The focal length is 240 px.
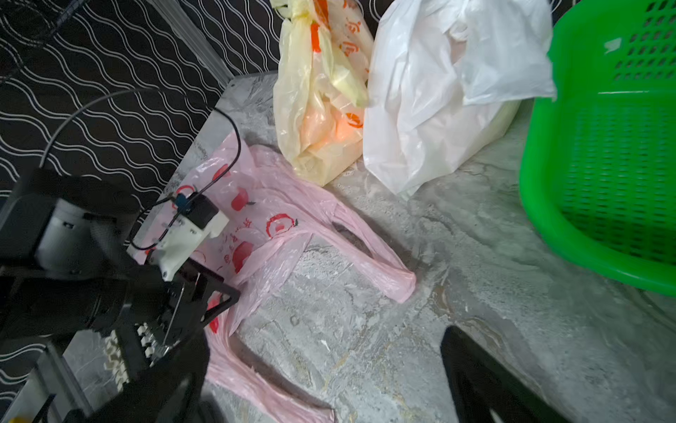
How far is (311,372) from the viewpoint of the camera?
0.28 m

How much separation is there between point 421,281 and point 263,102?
50.9cm

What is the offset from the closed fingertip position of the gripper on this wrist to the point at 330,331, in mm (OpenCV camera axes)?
(2, 91, 193)

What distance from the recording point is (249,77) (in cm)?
65.1

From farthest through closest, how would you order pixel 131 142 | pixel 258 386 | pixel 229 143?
1. pixel 131 142
2. pixel 229 143
3. pixel 258 386

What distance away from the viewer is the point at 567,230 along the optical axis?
16.6 centimetres

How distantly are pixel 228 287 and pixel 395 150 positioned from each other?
0.27 meters

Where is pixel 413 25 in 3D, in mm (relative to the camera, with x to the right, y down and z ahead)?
(75, -148, 207)

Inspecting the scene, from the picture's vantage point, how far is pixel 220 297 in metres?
0.33

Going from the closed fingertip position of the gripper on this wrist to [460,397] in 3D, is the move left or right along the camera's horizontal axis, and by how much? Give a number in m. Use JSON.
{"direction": "right", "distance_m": 0.049}

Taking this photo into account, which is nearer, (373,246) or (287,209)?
(373,246)

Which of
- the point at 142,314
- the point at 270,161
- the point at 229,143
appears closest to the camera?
the point at 142,314

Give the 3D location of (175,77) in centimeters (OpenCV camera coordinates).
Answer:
(-40.9, -32.4, 63.3)

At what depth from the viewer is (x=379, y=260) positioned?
0.984 ft

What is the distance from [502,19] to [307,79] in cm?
19.7

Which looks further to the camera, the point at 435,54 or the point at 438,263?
the point at 438,263

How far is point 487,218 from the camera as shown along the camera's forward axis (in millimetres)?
276

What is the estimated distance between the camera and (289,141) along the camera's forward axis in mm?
338

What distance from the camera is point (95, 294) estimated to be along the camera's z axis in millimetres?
209

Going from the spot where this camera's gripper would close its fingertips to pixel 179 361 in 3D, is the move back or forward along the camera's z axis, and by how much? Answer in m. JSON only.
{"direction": "back", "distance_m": 0.019}

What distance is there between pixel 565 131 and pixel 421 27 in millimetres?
209

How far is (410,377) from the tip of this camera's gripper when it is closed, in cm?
20.0

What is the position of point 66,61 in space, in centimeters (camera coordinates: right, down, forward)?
(-51.3, -26.6, 46.2)

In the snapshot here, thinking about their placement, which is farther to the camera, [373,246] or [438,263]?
[373,246]

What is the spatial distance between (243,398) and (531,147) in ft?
1.30

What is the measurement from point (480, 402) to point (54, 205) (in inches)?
10.75

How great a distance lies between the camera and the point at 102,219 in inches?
7.32
